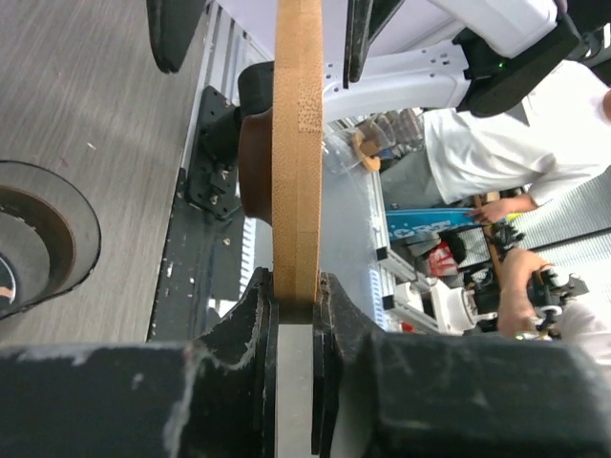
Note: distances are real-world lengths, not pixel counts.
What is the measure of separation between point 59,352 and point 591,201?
440.2 centimetres

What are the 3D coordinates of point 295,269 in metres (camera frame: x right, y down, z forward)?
(-0.003, 0.010, 0.099)

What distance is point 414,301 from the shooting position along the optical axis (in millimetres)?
931

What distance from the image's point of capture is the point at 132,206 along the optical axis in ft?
1.234

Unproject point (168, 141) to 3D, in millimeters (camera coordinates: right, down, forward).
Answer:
(-164, -106, 445)

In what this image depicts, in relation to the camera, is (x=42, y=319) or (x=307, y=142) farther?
(x=42, y=319)

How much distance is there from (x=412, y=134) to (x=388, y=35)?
0.799 feet

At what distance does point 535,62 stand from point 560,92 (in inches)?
43.80

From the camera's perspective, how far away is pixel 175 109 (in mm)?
472

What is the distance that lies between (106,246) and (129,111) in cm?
16.5

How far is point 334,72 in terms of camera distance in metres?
0.417

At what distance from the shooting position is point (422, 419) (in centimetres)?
3.0

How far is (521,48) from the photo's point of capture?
14.32 inches

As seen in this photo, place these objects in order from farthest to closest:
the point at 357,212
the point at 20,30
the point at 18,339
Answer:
the point at 357,212 > the point at 20,30 > the point at 18,339

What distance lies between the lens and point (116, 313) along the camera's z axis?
1.077 ft

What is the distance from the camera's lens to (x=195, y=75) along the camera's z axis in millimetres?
529

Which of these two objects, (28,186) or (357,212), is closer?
(28,186)

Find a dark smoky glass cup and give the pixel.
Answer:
[46, 239]
